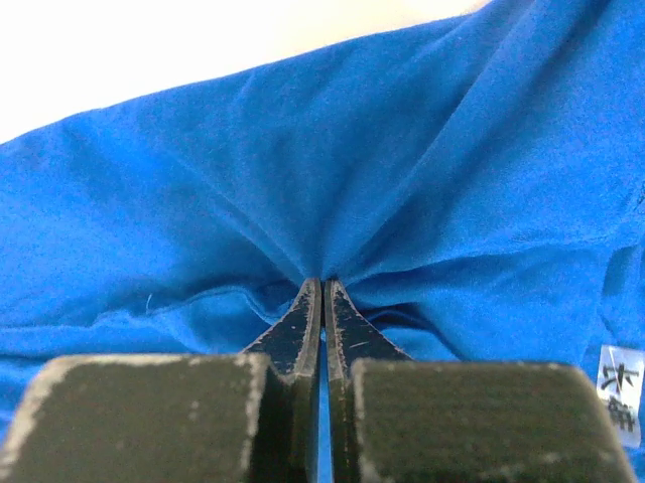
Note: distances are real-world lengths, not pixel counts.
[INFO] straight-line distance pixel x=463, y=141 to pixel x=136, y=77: 6.3 in
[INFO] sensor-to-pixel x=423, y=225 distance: 6.1 in
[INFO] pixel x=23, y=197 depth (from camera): 7.8 in
